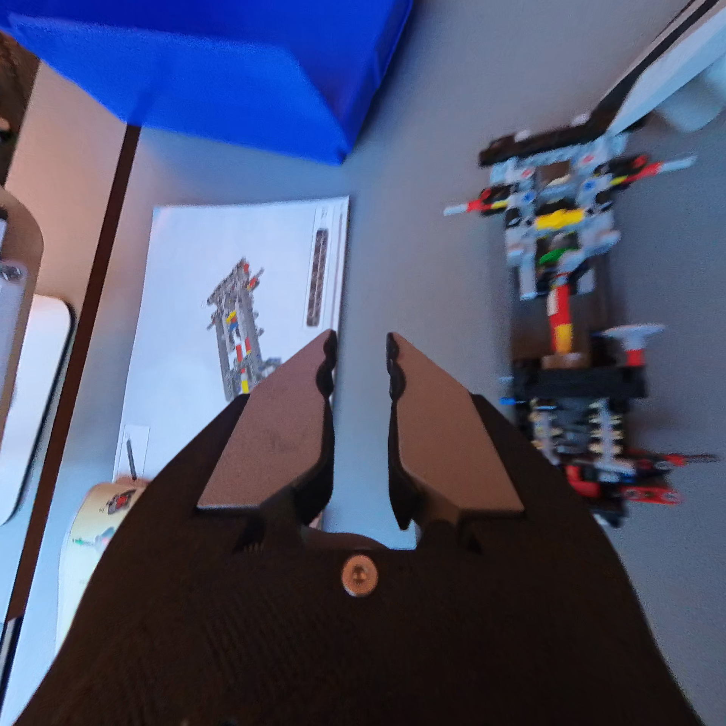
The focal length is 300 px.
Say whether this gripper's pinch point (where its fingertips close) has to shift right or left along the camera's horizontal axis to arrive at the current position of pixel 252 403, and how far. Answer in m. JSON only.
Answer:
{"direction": "left", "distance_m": 0.032}

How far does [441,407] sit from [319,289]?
0.19m

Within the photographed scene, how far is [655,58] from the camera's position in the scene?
17.6 cm

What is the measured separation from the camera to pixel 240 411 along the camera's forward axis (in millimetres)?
87

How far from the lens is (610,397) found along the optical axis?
0.16 meters

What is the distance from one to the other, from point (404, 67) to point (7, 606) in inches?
23.47

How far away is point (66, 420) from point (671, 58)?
1.638ft

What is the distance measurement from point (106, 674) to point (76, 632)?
0.01 meters

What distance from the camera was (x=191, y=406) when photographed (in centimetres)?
25.9

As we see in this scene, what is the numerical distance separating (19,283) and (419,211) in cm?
31.2

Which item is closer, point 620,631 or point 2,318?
point 620,631

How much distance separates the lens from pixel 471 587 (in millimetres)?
48

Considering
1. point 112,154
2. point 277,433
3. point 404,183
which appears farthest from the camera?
point 112,154

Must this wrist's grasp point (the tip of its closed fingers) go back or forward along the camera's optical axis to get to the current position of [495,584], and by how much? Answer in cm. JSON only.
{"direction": "back", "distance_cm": 10.4}

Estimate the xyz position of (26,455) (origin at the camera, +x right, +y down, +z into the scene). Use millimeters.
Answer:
(-318, 87, 288)

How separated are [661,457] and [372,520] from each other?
17.7cm

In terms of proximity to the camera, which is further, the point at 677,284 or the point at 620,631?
the point at 677,284

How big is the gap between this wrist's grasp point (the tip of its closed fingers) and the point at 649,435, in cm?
19.8

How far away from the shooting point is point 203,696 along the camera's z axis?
0.04 metres

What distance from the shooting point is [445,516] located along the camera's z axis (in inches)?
2.52

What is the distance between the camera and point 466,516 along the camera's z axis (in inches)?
2.47

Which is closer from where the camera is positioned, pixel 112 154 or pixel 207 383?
pixel 207 383

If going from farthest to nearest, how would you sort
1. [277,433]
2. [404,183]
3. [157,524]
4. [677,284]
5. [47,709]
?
[404,183] → [677,284] → [277,433] → [157,524] → [47,709]

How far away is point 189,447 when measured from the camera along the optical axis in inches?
3.03

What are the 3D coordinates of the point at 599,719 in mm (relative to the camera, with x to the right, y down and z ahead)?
(29, 43, 37)

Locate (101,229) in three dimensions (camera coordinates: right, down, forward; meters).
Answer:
(-0.270, -0.137, 0.314)

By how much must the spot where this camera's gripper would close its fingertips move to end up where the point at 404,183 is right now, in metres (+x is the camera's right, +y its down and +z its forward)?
(0.035, -0.135, 0.102)
